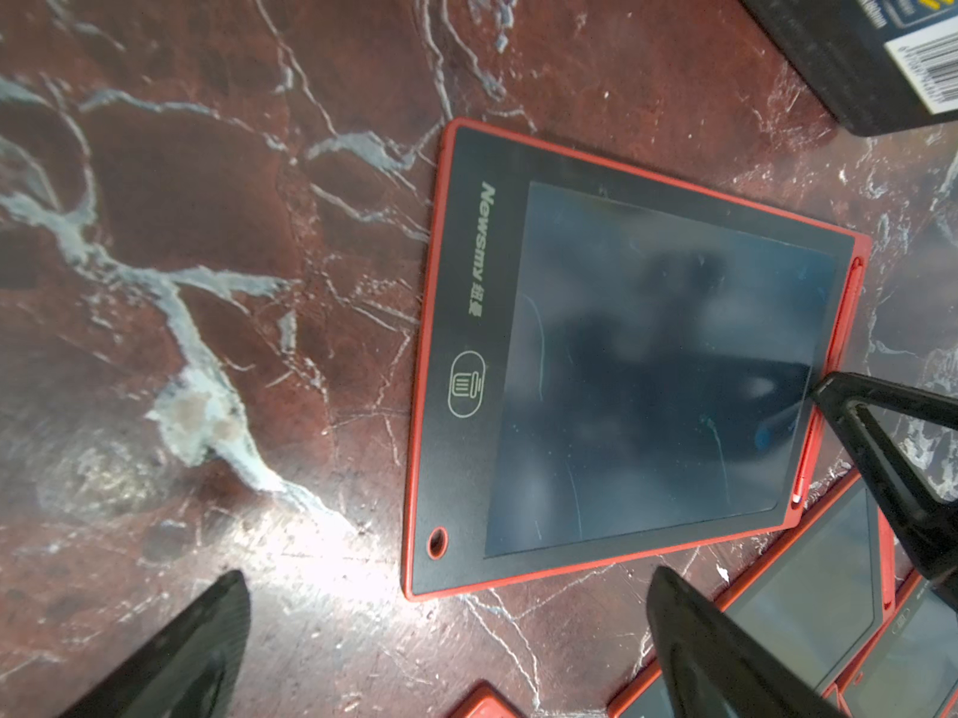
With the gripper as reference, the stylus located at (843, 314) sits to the right.
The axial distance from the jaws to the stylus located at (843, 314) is 12.3 centimeters.
